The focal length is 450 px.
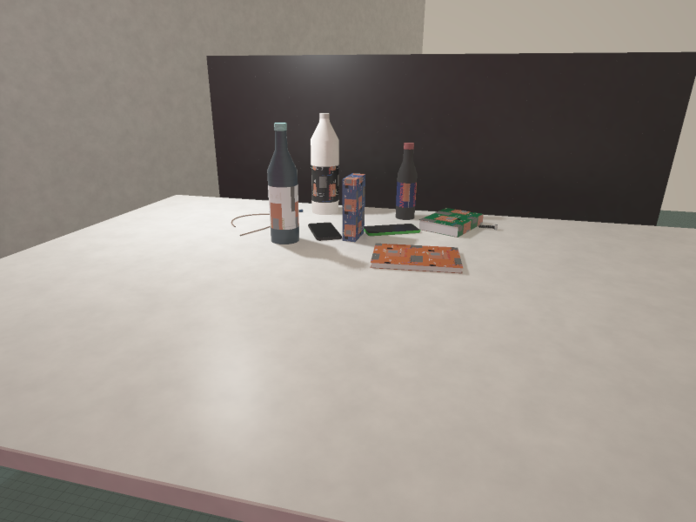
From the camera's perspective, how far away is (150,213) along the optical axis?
1.449 metres

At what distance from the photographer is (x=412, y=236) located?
49.12 inches

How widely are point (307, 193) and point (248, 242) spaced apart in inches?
31.73

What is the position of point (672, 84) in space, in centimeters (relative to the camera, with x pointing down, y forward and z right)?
(-59.4, 151.4, 109.3)

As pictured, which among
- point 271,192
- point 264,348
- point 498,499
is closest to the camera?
point 498,499

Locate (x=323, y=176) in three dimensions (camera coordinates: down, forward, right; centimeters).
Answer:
(-26.6, 140.6, -7.8)

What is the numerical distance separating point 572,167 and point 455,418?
1429mm

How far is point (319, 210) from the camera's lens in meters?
1.448

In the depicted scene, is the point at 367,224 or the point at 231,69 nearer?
the point at 367,224

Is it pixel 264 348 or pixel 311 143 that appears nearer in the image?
pixel 264 348

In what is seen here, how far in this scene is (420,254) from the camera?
1.069 metres

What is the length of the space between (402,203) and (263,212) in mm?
454

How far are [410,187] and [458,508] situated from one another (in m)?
1.044

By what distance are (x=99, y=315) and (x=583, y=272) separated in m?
0.993

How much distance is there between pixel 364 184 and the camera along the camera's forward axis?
1211 mm

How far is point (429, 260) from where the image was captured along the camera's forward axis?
103.1 cm

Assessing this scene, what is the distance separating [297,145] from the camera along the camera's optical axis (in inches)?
74.22

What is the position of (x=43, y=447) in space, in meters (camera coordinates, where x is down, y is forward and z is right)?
(0.209, 0.504, -0.341)

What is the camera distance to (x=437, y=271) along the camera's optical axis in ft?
3.286

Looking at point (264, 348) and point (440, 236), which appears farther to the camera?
point (440, 236)

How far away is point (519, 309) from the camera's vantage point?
834mm

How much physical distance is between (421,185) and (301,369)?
131.5 cm

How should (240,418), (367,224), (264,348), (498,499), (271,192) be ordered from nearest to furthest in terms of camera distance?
1. (498,499)
2. (240,418)
3. (264,348)
4. (271,192)
5. (367,224)
